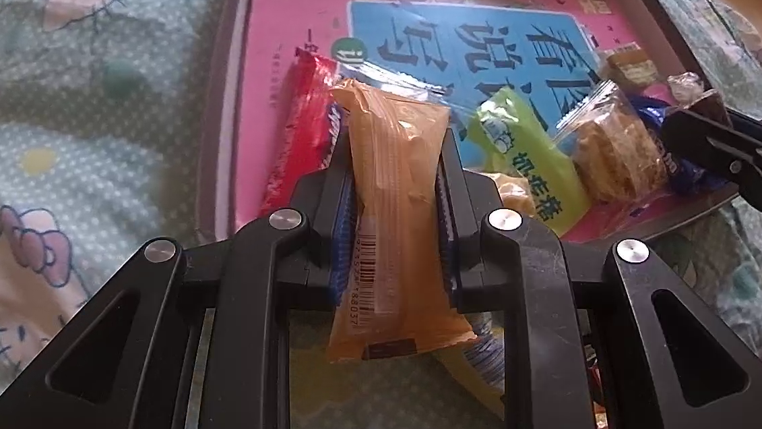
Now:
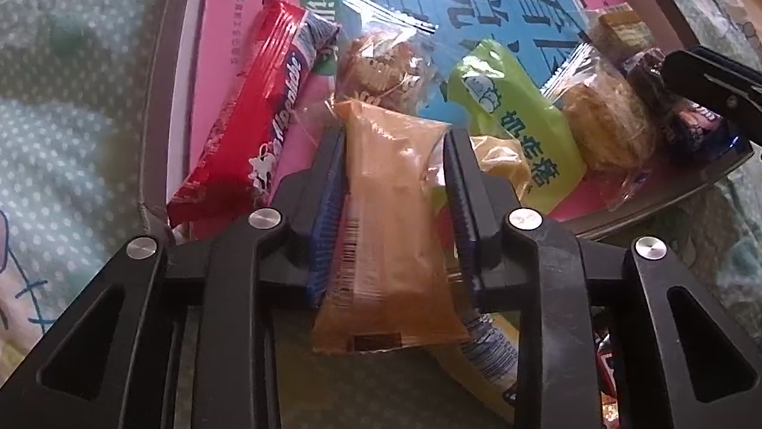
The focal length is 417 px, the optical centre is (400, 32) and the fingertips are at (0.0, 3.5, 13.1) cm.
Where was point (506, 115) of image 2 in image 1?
[517, 156]
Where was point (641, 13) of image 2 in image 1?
[650, 51]
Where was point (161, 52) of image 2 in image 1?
[210, 98]
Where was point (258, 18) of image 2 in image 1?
[295, 69]
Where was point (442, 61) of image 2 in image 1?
[461, 104]
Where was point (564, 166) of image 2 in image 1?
[567, 204]
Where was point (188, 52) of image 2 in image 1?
[232, 96]
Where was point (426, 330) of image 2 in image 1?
[435, 338]
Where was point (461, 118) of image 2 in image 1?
[478, 157]
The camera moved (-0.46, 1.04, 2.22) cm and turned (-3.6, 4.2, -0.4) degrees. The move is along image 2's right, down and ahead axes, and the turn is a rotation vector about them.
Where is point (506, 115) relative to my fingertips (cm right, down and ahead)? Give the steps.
Same point in image 1: (517, 156)
Lens distortion: too large to triangulate
Estimated depth ≈ 16.9 cm
Right of the camera ≈ 4.4 cm
Down from the camera ≈ 3.5 cm
Offset = (right, down, depth) - fingertips = (4.4, 3.5, 16.9) - (0.0, 3.5, 13.1) = (4.4, 0.0, 3.8) cm
Between the fingers? no
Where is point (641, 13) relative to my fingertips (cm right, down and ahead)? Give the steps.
Same point in image 1: (650, 51)
Lens distortion: too large to triangulate
Estimated depth ≈ 27.5 cm
Right of the camera ≈ 18.1 cm
Down from the camera ≈ -1.4 cm
Offset = (right, down, depth) - fingertips = (18.1, -1.4, 27.5) - (0.0, 3.5, 13.1) = (18.1, -4.9, 14.4) cm
Between the fingers? no
